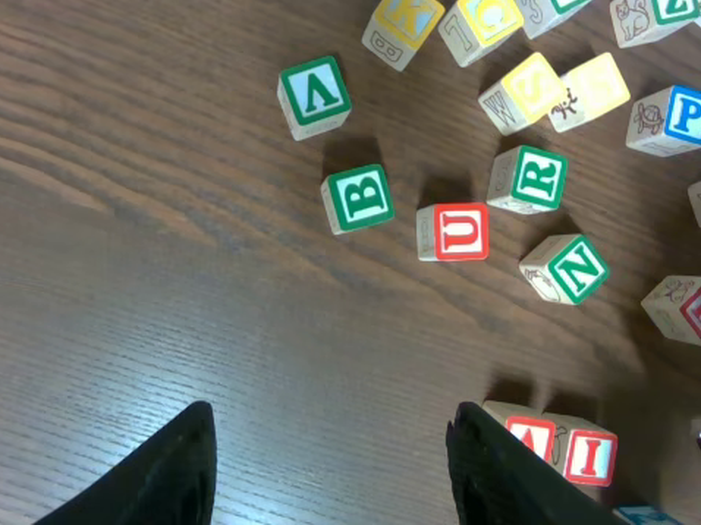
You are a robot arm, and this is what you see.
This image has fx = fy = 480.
A person faces the camera. To push the wooden cube at column 688, row 307 toward the block at column 565, row 269, which way should they slide it, their left or right?
Right.
From the camera's angle, does the wooden cube at column 688, row 307 head right if it's pushed away from the block at column 565, row 269?
Yes.
